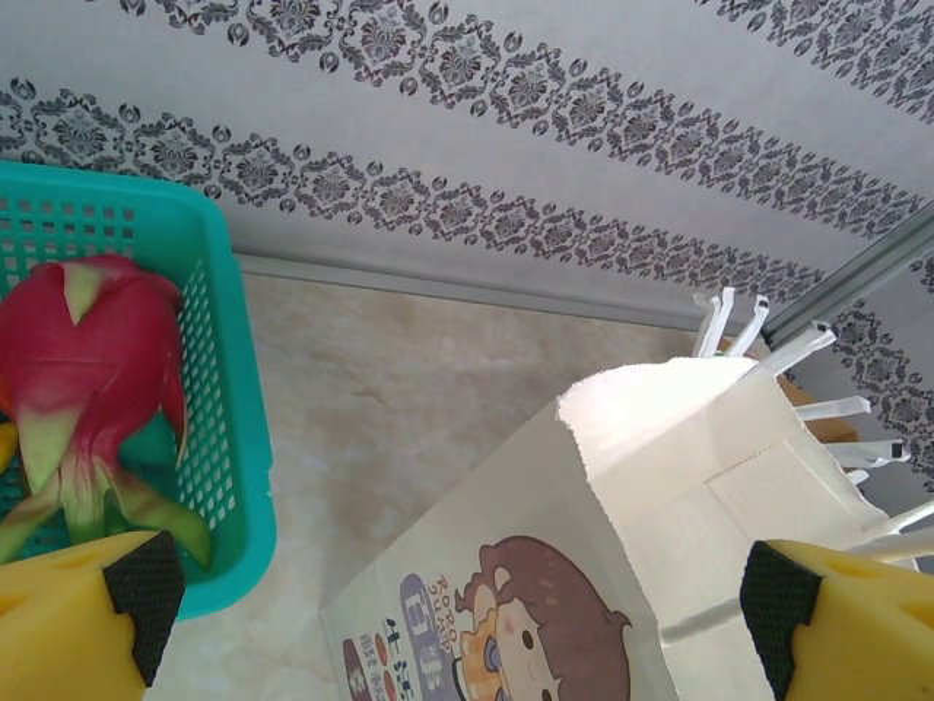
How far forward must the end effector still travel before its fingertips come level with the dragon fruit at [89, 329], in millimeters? 195 mm from the fingertips.
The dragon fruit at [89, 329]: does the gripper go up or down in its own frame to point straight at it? It's down in the gripper's frame.
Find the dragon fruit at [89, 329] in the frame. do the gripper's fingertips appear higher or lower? The gripper's fingertips are lower in the frame.
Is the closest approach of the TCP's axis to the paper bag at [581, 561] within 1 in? No.
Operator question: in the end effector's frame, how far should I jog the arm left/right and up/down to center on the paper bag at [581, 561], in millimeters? You'd move 32 mm right and 46 mm down.
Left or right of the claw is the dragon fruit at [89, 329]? Left, as far as I can tell.
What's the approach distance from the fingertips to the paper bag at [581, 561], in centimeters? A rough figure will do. Roughly 5 cm ahead of the tips.
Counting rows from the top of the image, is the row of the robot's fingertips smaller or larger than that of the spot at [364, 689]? The row number is smaller for the robot's fingertips.
